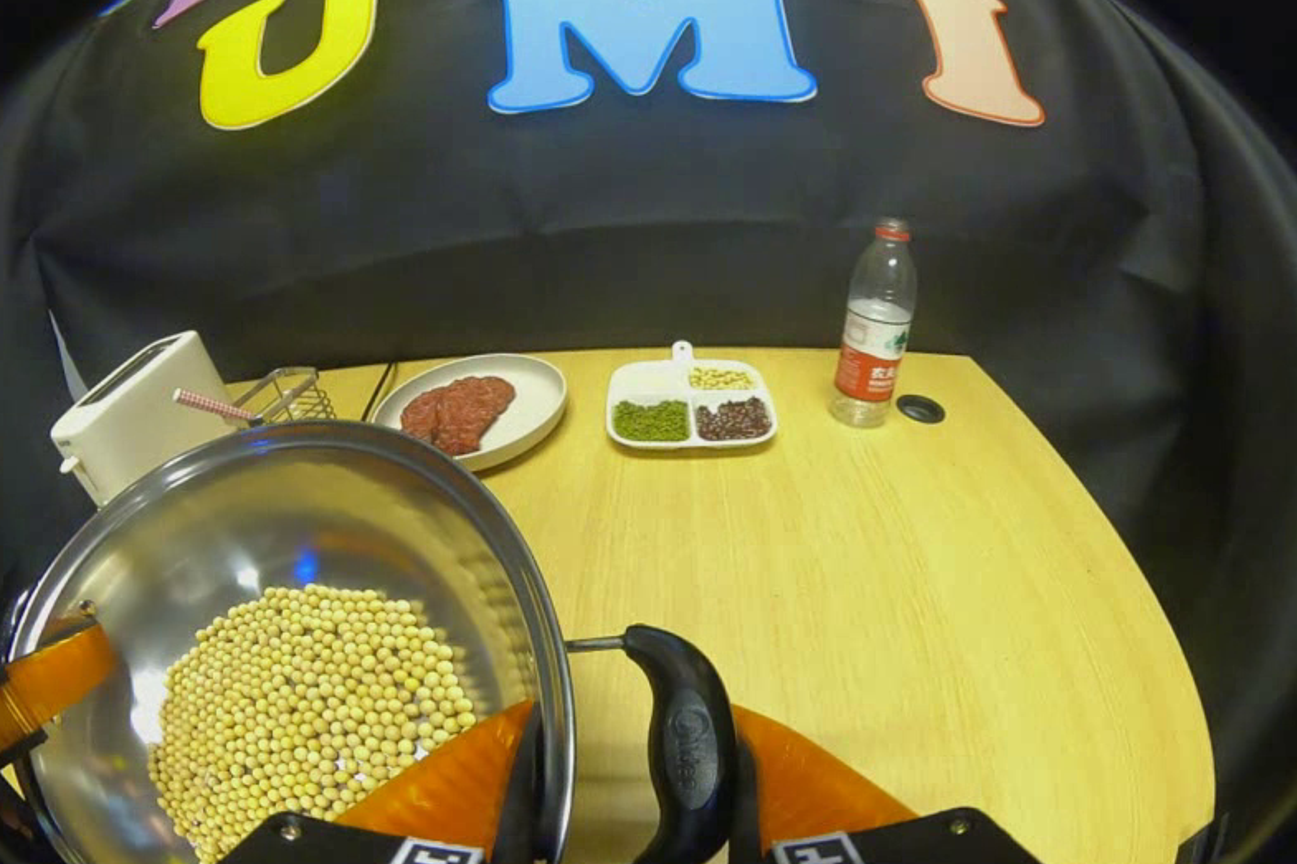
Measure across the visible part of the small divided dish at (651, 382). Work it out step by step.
Physical size ≈ 16.4 cm
Edge pixels: (606, 397), (768, 393)
Apparent size = √((768 − 606)² + (397 − 393)²) = 162 px
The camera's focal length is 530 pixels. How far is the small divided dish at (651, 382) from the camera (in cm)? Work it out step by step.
Depth = focal length × physical size ÷ apparent size = 530 × 16.4 ÷ 162 = 53.7 cm
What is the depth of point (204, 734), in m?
0.157
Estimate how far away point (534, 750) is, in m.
0.106
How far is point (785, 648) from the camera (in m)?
0.314
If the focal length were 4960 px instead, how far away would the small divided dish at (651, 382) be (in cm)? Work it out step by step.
Depth = focal length × physical size ÷ apparent size = 4960 × 16.4 ÷ 162 = 502.1 cm
